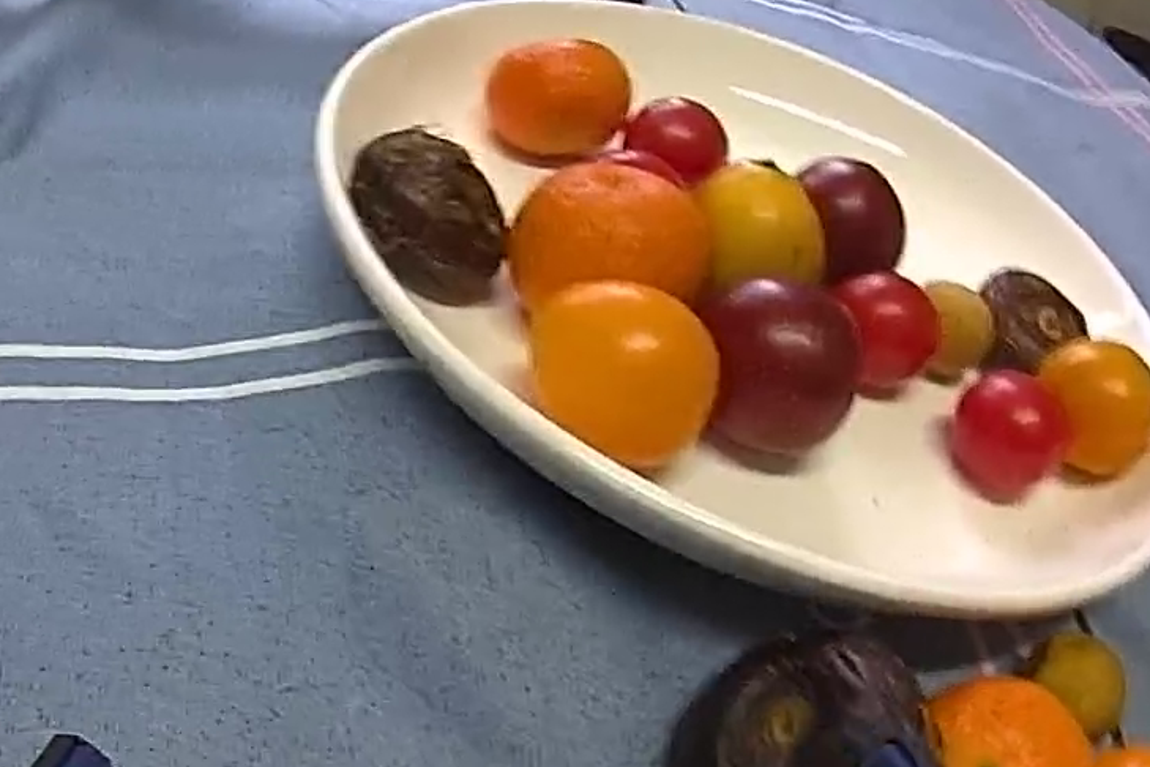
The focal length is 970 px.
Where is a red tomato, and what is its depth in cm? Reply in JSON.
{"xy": [1010, 425], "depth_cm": 20.8}
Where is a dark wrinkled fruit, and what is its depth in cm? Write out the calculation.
Position in the image: (431, 212)
Edge pixels: (379, 137), (486, 294)
Apparent size = √((486 - 379)² + (294 - 137)²) = 190 px
Physical size ≈ 4.3 cm
Distance from the camera = focal length × physical size / apparent size = 970 × 4.3 / 190 = 22.0 cm
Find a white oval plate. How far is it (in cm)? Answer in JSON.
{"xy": [869, 518], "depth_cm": 20.8}
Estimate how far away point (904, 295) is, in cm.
22.3
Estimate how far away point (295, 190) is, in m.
0.26
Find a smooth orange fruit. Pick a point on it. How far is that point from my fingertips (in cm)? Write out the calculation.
Where the fingertips would meet: at (482, 738), depth ≈ 13.1 cm
Smooth orange fruit: at (623, 362), depth ≈ 17.9 cm
Ahead = object depth - fingertip depth = 17.9 - 13.1 = 4.8 cm
Right of the fingertips ≈ 2.6 cm
Down from the fingertips ≈ -5.8 cm
Distance = √(ahead² + right² + down²) = √(4.8² + 2.6² + (-5.8)²) = 8.0 cm
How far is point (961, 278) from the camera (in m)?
0.29
